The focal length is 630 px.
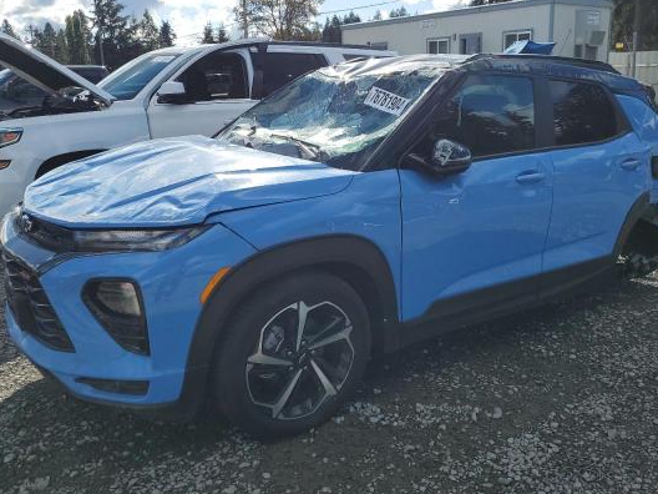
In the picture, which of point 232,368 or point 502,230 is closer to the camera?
point 232,368

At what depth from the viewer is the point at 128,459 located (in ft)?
9.05

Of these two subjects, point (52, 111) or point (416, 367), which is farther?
point (52, 111)

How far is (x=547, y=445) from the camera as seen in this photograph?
2814 millimetres

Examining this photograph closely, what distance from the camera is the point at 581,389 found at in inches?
130

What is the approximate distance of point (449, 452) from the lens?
2771 millimetres

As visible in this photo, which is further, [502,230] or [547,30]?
[547,30]

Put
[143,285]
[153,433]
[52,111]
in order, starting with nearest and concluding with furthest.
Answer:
[143,285]
[153,433]
[52,111]

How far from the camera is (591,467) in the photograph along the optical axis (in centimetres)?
266

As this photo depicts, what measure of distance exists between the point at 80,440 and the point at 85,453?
0.11 meters

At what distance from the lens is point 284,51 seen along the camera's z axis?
7141 millimetres

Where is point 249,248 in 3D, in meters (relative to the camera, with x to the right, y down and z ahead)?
(-0.31, 0.01, 2.50)

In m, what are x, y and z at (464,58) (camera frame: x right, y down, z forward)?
(0.76, -1.06, 3.48)

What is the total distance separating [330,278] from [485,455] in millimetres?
1037

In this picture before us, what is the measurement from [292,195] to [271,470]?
45.9 inches

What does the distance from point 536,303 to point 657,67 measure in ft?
93.1

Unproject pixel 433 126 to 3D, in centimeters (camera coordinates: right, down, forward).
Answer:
(53, -61, 314)

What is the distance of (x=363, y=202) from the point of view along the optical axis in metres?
2.80

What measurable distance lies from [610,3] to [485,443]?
69.3 ft

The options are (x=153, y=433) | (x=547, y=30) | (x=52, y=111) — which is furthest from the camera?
(x=547, y=30)

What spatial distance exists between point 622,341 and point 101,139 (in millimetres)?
4651

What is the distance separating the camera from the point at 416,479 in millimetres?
2593

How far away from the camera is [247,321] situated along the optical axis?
2.56 metres
